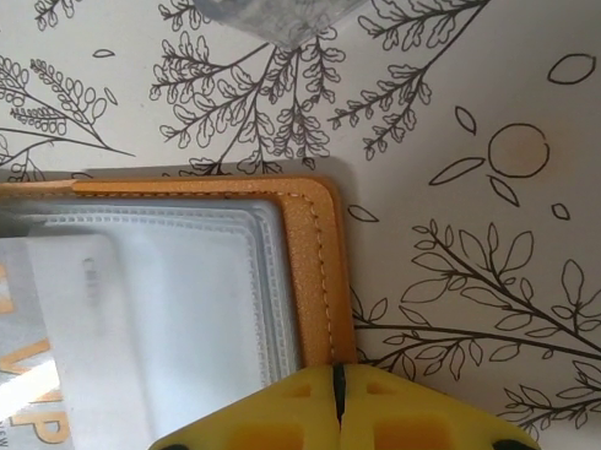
Is the point at (x=242, y=266) more distant from the camera than 0.17m?
no

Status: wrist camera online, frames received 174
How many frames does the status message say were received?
174 frames

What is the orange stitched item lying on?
a pale surface with a leafy print

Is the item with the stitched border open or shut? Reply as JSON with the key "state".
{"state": "open"}

What's the length of the vector from the point at (x=304, y=384) to the point at (x=54, y=209)? Tell me briefly.
Straight line: 0.064m.

Which sits closer to the camera, the point at (x=54, y=209) or the point at (x=508, y=97), in this frame? Answer in a sentence.
It looks like the point at (x=508, y=97) is nearer.

Depth reading at the flat orange fold-over card holder at pixel (x=306, y=267)? Tell me briefly.
Looks like 0.089m.

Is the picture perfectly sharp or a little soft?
a little soft

